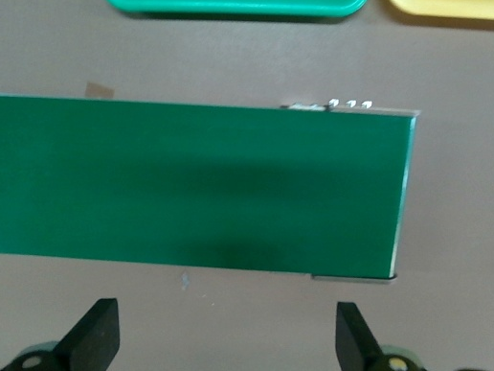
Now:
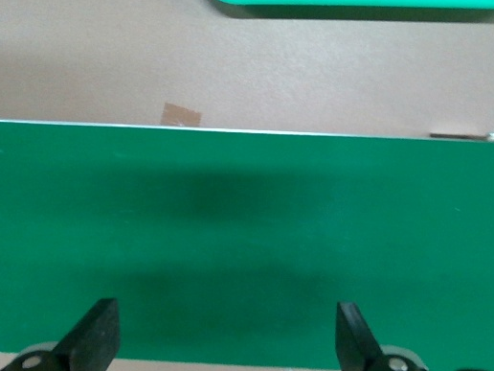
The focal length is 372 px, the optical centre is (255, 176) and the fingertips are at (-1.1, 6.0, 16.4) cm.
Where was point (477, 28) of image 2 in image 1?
[310, 27]
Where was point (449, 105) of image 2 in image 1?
[290, 82]
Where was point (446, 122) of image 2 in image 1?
[288, 94]
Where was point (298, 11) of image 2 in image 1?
[178, 15]
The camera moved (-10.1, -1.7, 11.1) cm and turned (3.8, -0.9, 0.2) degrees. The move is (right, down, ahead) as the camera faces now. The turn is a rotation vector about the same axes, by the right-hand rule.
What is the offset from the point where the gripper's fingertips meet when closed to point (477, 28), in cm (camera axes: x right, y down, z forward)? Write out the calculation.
In image 1: (310, 27)
Lens distortion: small
With the camera's turn undone = (310, 27) rotated by (-3.8, 0.9, -0.2) degrees = (314, 54)
Disparity in x = 314 - 477 = -163 px
Pixels from centre = 314 - 255 = 59 px
Depth = (focal length * move right - pixels from centre * move ahead) / disparity = (372 * (-10.1) - 59 * 11.1) / (-163) = (-3757.2 - 654.9) / (-163) = -4412.1 / (-163) = 27.1 cm
Right of the camera ≈ 16.4 cm
Down from the camera ≈ -10.9 cm
From the fingertips = (right, down, depth) - fingertips = (16.4, -10.9, 27.1) - (-1.1, 6.0, 16.4) = (17.5, -16.9, 10.7) cm
Would closing now pinch that exact spot? no
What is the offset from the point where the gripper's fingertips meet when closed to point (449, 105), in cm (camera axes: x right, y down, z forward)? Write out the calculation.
In image 1: (290, 82)
Lens distortion: small
With the camera's turn undone = (290, 82) rotated by (-3.8, 0.9, -0.2) degrees = (295, 108)
Disparity in x = 295 - 449 = -154 px
Pixels from centre = 295 - 255 = 40 px
Depth = (focal length * move right - pixels from centre * move ahead) / disparity = (372 * (-10.1) - 40 * 11.1) / (-154) = (-3757.2 - 444) / (-154) = -4201.2 / (-154) = 27.3 cm
Right of the camera ≈ 14.4 cm
Down from the camera ≈ -5.2 cm
From the fingertips = (right, down, depth) - fingertips = (14.4, -5.2, 27.3) - (-1.1, 6.0, 16.4) = (15.5, -11.2, 10.9) cm
Would closing now pinch that exact spot? no
